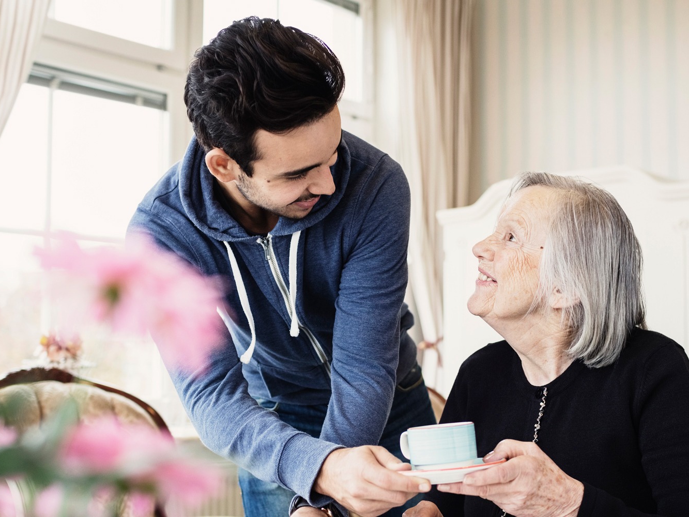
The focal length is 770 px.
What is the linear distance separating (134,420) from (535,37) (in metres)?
3.19

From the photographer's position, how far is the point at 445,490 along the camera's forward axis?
1073 mm

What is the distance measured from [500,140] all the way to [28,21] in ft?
8.91

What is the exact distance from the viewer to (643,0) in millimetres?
3983

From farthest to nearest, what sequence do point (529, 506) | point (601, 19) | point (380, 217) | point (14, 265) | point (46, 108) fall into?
1. point (601, 19)
2. point (46, 108)
3. point (380, 217)
4. point (529, 506)
5. point (14, 265)

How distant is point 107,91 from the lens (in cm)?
320

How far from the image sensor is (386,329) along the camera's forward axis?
56.1 inches

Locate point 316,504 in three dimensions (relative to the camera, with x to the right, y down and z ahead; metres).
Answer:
(-0.05, 0.39, 1.23)

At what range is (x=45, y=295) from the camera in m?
0.36

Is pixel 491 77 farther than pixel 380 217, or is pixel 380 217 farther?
pixel 491 77

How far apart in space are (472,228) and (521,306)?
7.24ft

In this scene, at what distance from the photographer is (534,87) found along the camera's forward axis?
438 cm

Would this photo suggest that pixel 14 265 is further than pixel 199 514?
No

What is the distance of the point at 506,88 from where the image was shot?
14.8 feet

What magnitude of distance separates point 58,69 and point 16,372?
4.22 ft

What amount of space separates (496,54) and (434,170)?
871 mm

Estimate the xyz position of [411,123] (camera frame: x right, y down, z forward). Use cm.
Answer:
(37, -74, 421)

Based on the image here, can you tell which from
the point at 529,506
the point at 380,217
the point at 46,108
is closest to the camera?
the point at 529,506

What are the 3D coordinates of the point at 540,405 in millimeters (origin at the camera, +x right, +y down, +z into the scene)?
(369, 275, 1441)

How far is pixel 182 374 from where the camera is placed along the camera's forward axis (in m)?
1.45

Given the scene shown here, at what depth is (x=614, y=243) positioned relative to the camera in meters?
1.39

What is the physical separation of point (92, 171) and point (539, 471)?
252 centimetres
